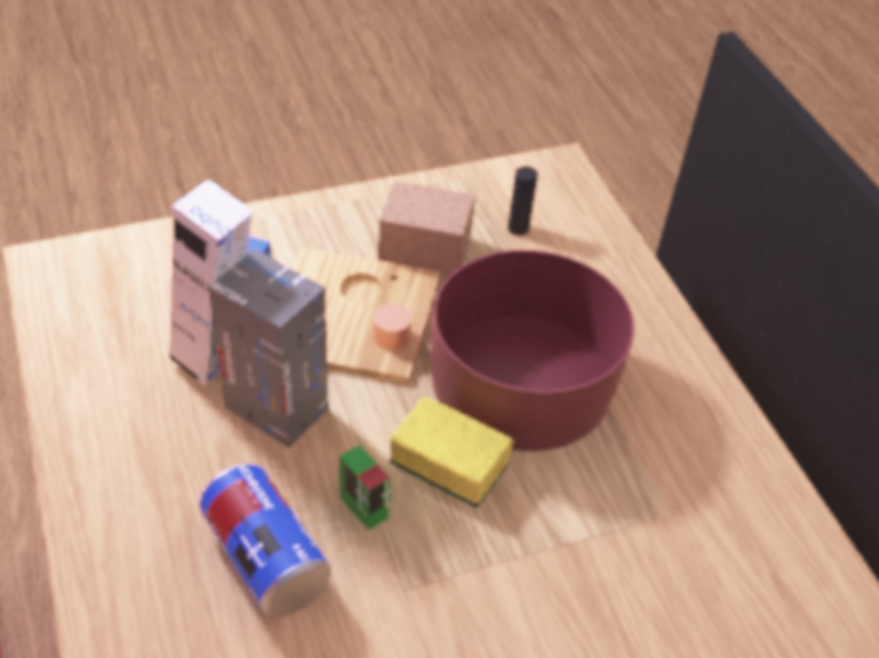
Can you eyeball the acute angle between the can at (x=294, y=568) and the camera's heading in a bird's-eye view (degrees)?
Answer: 38
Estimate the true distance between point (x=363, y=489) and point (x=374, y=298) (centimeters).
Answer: 29.2
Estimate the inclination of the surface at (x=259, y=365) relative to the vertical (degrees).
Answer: 0
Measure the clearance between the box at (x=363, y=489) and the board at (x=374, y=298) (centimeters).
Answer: 13.2
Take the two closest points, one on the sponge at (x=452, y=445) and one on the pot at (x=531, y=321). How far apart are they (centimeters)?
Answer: 0.6
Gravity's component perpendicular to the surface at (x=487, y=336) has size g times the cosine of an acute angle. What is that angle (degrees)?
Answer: 0
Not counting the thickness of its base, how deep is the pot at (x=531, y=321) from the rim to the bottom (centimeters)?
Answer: 8.5
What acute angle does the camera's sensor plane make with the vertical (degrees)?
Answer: 45
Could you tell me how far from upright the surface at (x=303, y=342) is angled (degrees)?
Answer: 0
